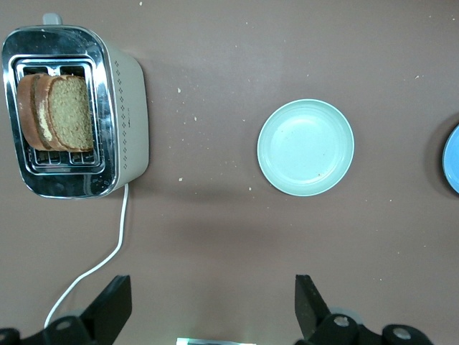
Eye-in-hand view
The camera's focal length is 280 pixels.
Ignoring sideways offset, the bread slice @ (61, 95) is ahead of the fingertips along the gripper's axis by 8.6 inches.
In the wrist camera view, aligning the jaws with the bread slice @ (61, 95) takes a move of 8.6 inches left and 5.9 inches up.
